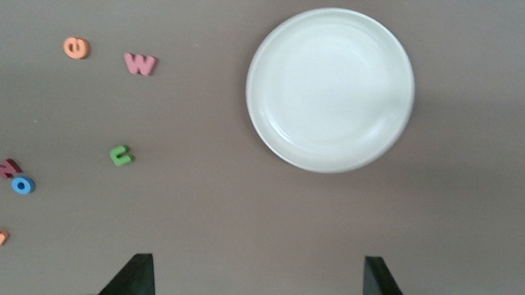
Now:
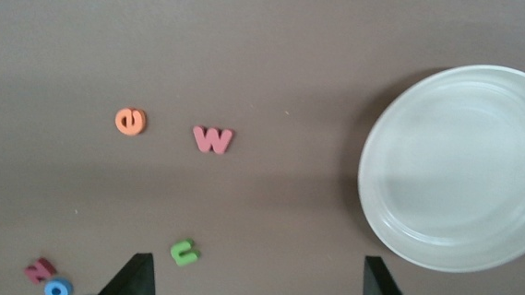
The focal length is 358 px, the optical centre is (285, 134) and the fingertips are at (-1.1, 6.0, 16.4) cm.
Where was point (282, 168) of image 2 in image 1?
[194, 89]
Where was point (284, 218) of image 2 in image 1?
[197, 130]
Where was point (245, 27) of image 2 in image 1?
out of view
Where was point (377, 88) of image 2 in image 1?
[262, 27]
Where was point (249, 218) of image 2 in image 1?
[170, 128]
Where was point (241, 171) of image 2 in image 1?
[162, 91]
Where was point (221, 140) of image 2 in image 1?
[146, 64]
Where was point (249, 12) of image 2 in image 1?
out of view
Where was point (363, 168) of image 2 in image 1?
[249, 88]
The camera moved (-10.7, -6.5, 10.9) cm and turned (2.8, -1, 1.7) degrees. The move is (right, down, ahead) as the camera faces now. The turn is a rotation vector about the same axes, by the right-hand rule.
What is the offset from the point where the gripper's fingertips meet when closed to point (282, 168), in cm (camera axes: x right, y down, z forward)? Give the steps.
In image 1: (194, 89)
Lens distortion: small
Corrected for the turn = (194, 89) rotated by (-2.8, 1, -1.7) degrees = (200, 109)
Disparity in x = 200 − 282 = -82 px
Pixels from centre = 200 − 285 = -85 px
Depth = (focal length × move right − pixels from centre × move ahead) / disparity = (358 × (-10.7) − (-85) × 10.9) / (-82) = (-3830.6 − (-926.5)) / (-82) = -2904.1 / (-82) = 35.4 cm
Right of the camera = (x − centre x) × depth / focal length = (282 − 285) × 35.4 / 358 = -0.3 cm
Down from the camera = (y − centre y) × depth / focal length = (168 − 134) × 35.4 / 358 = 3.4 cm
Offset = (right, down, depth) − fingertips = (-0.3, 3.4, 35.4) − (-1.1, 6.0, 16.4) = (0.8, -2.6, 19.0) cm
Between the fingers? no
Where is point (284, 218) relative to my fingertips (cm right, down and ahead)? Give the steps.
In image 1: (197, 130)
Lens distortion: small
Corrected for the turn = (197, 130) rotated by (-2.8, 1, -1.7) degrees = (204, 150)
Disparity in x = 204 − 284 = -80 px
Pixels from centre = 204 − 285 = -81 px
Depth = (focal length × move right − pixels from centre × move ahead) / disparity = (358 × (-10.7) − (-81) × 10.9) / (-80) = (-3830.6 − (-882.9)) / (-80) = -2947.7 / (-80) = 36.8 cm
Right of the camera = (x − centre x) × depth / focal length = (284 − 285) × 36.8 / 358 = -0.1 cm
Down from the camera = (y − centre y) × depth / focal length = (218 − 134) × 36.8 / 358 = 8.6 cm
Offset = (right, down, depth) − fingertips = (-0.1, 8.6, 36.8) − (-1.1, 6.0, 16.4) = (1.0, 2.6, 20.4) cm
Between the fingers? no
